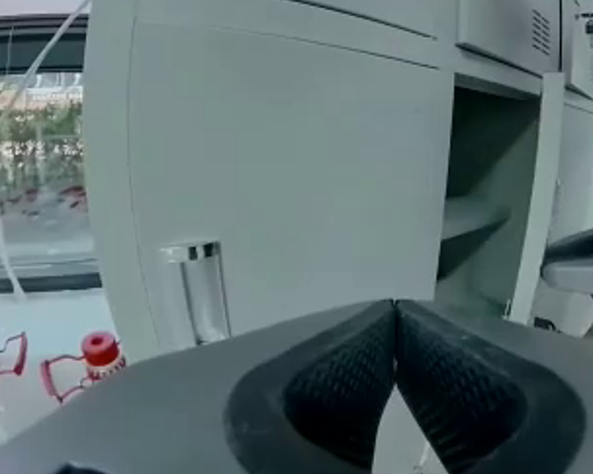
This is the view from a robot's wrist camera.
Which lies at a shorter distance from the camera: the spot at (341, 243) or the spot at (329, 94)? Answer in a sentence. The spot at (329, 94) is the nearer one.
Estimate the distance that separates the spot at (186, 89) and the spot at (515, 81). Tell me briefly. Somewhere around 397 mm.
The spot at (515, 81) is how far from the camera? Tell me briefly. Somewhere near 286 mm.
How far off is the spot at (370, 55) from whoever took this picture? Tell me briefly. Close to 216 mm.
